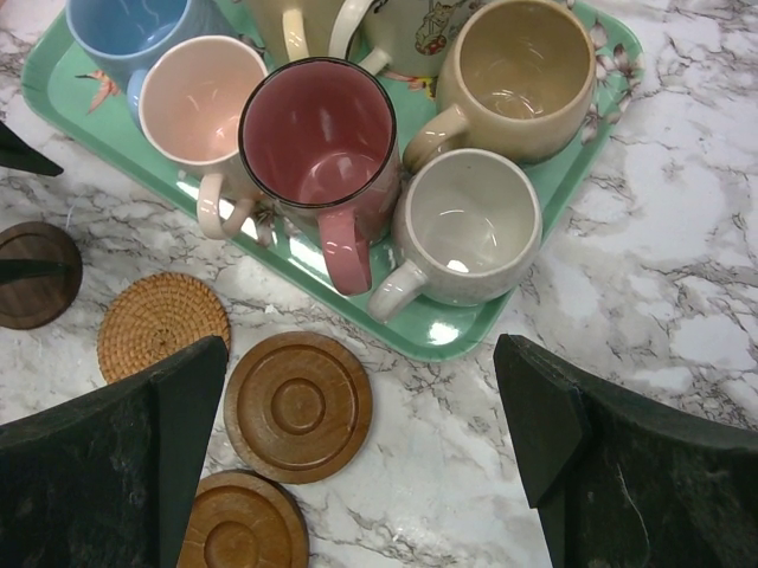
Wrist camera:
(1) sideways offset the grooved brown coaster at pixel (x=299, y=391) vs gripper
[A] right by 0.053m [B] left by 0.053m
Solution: B
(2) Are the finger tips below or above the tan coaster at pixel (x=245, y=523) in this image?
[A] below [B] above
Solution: B
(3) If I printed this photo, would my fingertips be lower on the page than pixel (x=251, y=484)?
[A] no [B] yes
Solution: A
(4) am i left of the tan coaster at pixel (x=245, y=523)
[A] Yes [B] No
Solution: B
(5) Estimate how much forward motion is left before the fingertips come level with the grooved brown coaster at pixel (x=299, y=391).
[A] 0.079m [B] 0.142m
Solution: A
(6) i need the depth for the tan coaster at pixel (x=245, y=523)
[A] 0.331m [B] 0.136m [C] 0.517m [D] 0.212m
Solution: A
